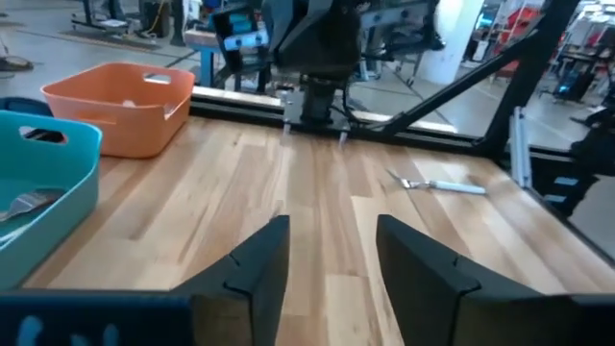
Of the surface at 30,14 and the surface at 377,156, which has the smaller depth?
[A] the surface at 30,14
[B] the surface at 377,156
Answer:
[B] the surface at 377,156
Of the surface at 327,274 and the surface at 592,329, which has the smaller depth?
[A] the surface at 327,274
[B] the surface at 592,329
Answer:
[B] the surface at 592,329
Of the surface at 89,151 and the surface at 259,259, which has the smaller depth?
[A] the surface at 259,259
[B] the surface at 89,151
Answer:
[A] the surface at 259,259
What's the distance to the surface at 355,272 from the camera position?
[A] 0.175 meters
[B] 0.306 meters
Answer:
[B] 0.306 meters
